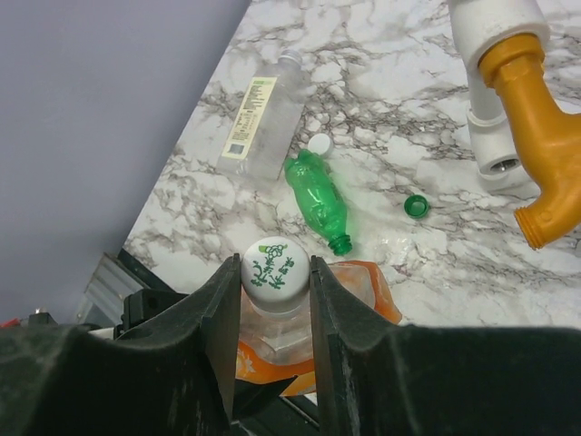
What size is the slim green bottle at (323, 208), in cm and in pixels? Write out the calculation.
Actual size ≈ 15.3 cm
Edge pixels: (298, 156), (345, 254)
Size in pixels = sqrt((345 - 298)^2 + (254 - 156)^2) = 109 px
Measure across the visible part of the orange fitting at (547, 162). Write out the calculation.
Actual size ≈ 9.4 cm
Edge pixels: (516, 35), (565, 233)
Size in pixels = sqrt((565 - 516)^2 + (233 - 35)^2) = 204 px
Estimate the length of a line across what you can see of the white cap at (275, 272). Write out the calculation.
Actual size ≈ 3.2 cm
Edge pixels: (275, 236), (275, 315)
Size in pixels = 315 - 236 = 79 px
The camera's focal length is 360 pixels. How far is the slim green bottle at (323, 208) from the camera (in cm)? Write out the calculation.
Distance = focal length * actual size / size in pixels = 360 * 15.3 / 109 = 50.5 cm
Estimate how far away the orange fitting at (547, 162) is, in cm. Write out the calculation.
Distance = focal length * actual size / size in pixels = 360 * 9.4 / 204 = 16.6 cm
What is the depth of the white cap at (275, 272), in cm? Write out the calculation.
Distance = focal length * actual size / size in pixels = 360 * 3.2 / 79 = 14.6 cm
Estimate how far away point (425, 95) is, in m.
0.508
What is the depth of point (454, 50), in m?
0.506
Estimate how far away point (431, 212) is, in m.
0.462
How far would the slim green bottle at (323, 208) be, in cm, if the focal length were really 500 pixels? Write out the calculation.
Distance = focal length * actual size / size in pixels = 500 * 15.3 / 109 = 70.2 cm
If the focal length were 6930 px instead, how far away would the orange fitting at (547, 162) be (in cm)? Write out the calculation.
Distance = focal length * actual size / size in pixels = 6930 * 9.4 / 204 = 319.3 cm
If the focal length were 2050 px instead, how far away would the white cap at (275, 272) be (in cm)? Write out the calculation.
Distance = focal length * actual size / size in pixels = 2050 * 3.2 / 79 = 83.0 cm
